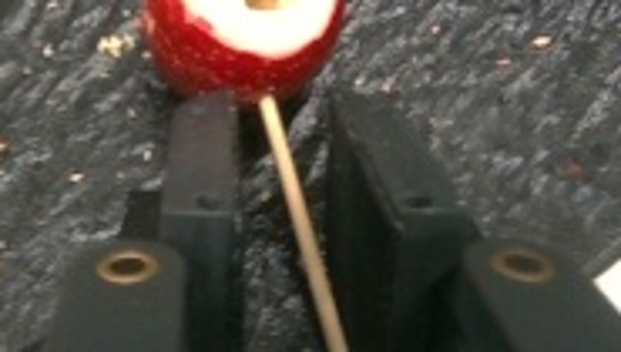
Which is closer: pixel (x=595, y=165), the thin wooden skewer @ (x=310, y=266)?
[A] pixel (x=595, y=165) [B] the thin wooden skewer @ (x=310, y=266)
[B] the thin wooden skewer @ (x=310, y=266)
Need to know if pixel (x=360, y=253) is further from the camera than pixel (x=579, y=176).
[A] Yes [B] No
[B] No
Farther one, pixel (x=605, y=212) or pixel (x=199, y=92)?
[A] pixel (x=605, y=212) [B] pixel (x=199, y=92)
[A] pixel (x=605, y=212)
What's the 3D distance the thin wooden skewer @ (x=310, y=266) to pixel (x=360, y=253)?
11 millimetres
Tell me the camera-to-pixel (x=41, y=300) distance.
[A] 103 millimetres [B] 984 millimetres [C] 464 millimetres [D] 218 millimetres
[A] 103 millimetres
